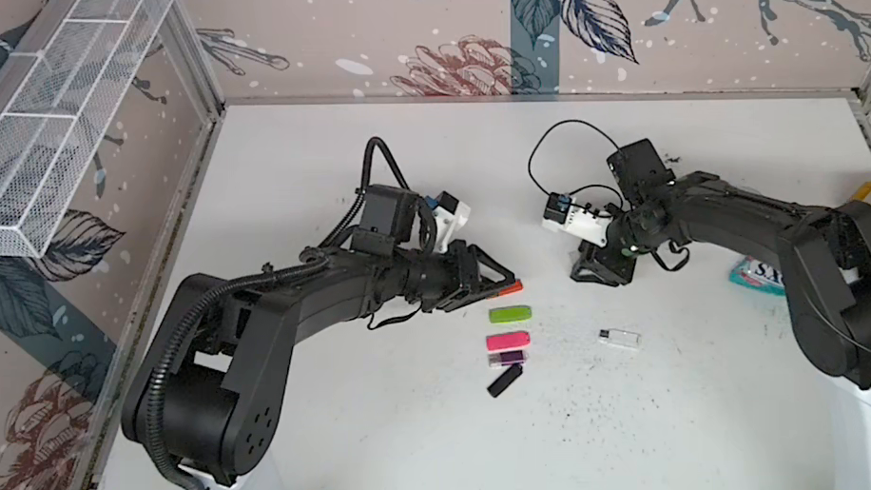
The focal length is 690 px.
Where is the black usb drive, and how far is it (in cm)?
(502, 382), 90.0 cm
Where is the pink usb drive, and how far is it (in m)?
(494, 342), 0.939 m
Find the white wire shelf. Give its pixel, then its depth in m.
(4, 212), 0.700 m
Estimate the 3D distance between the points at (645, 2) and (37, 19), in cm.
85.4
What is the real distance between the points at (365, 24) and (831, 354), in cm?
86.8
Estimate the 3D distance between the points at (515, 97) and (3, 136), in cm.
78.5
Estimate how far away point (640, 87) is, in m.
1.26
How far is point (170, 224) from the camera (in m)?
1.13
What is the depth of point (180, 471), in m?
0.52
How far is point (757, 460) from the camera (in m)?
0.85
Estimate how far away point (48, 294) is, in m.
0.85
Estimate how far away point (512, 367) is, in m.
0.91
